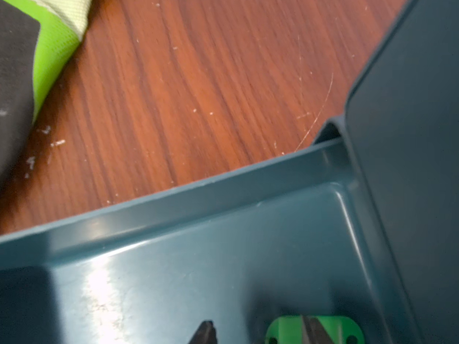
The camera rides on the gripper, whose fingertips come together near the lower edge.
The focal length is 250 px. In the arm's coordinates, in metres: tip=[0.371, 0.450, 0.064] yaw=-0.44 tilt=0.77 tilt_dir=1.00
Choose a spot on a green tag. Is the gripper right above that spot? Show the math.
Green tag: pixel (284, 334)
Going straight down, the gripper lands at: (238, 318)
Gap right in the image ≈ 0.021 m
Gap up in the image ≈ -0.005 m
Image right, in the arm's axes = (cos(yaw), sin(yaw)) = (cos(-0.44), sin(-0.44)) = (0.905, -0.426)
Image up, in the arm's axes = (-sin(yaw), cos(yaw)) = (0.426, 0.905)
Move = gap right × image right + gap up × image up = 0.021 × (0.905, -0.426) + (-0.005) × (0.426, 0.905) = (0.017, -0.013) m
Target = tip + move = (0.371, 0.450) + (0.017, -0.013) = (0.388, 0.437) m
Length of the move = √(0.017² + (-0.013)²) = 0.021 m
Lined up (within 0.02 m)? 0.021 ≥ 0.02, so no
